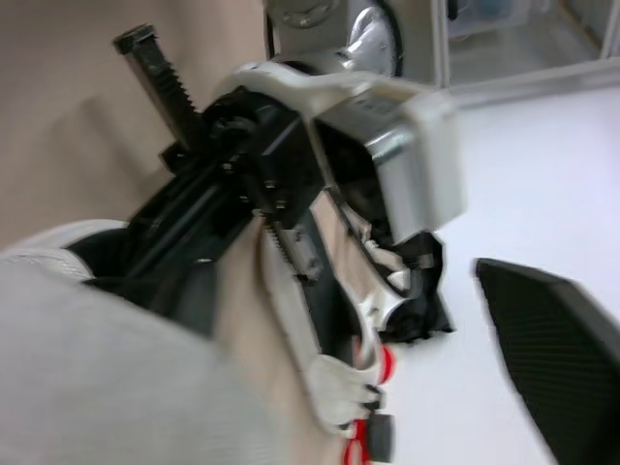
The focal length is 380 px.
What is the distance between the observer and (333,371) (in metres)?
0.316

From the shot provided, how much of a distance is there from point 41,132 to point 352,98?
0.376 ft

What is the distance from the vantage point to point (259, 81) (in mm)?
162

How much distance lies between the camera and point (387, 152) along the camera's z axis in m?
0.111

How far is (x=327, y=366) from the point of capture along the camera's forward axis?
0.313 meters

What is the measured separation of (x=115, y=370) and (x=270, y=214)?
9.5 cm

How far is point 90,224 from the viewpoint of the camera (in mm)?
140

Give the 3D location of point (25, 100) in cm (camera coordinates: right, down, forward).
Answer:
(-10.1, -4.8, 13.3)

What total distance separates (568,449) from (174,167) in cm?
15.5

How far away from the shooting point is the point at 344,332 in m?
0.324

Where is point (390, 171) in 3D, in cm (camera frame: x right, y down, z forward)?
(2.4, -1.9, 11.3)

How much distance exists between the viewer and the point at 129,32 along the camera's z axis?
13.3 centimetres

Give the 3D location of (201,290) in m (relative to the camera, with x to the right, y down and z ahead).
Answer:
(-0.024, 0.012, 0.085)

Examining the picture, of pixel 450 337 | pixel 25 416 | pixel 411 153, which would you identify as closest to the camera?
pixel 25 416

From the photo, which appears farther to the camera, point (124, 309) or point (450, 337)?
point (450, 337)

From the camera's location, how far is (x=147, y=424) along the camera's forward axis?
6.5 cm

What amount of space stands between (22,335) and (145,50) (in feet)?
0.339

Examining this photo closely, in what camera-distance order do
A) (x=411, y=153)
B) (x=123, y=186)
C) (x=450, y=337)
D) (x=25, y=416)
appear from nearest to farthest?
(x=25, y=416), (x=411, y=153), (x=123, y=186), (x=450, y=337)

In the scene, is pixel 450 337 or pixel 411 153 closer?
pixel 411 153

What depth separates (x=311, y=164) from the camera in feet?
0.498

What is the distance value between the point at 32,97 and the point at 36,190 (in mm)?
34
